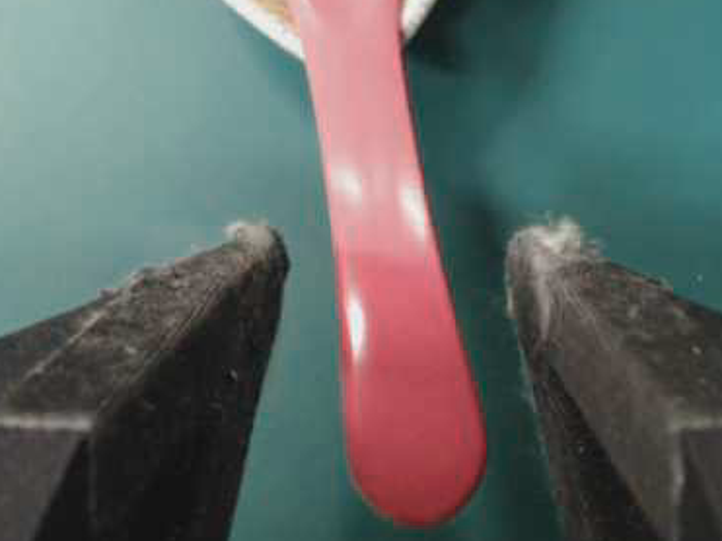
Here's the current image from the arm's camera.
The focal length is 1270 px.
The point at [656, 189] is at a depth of 0.21 metres.
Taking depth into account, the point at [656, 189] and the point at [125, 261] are 0.09 metres apart.
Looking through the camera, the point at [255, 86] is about 0.22 metres away.
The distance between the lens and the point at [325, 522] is 0.20 metres.
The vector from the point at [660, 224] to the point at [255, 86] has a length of 0.07 metres.
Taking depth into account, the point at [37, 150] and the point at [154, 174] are 0.02 metres apart.
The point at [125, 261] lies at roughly 0.21 metres from the camera.
